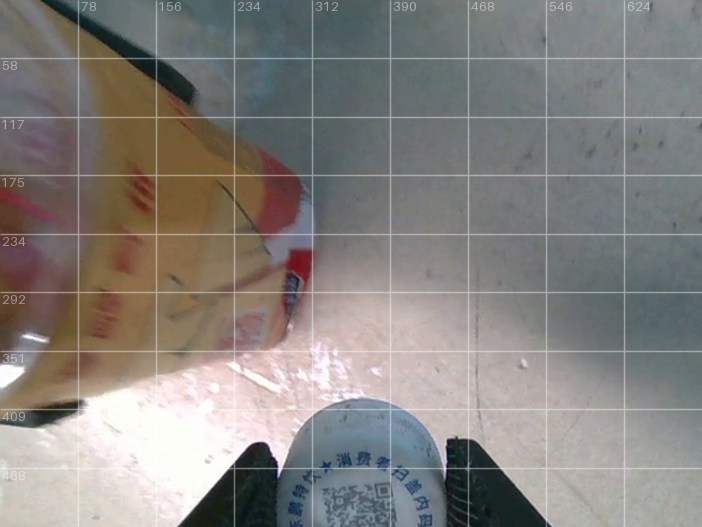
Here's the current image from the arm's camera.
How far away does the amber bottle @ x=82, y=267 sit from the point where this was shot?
7.2 cm
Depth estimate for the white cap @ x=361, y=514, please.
9.3 cm
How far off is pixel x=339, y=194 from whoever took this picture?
20.3 cm
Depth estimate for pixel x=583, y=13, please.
19.4 cm
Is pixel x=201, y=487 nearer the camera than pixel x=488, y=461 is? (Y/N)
N
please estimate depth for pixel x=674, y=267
18.6 cm
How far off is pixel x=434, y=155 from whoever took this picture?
19.9 cm
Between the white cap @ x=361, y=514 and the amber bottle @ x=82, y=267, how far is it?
5.9 cm
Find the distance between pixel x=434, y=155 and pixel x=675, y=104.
8.2 cm
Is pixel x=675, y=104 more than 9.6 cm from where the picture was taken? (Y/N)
Y
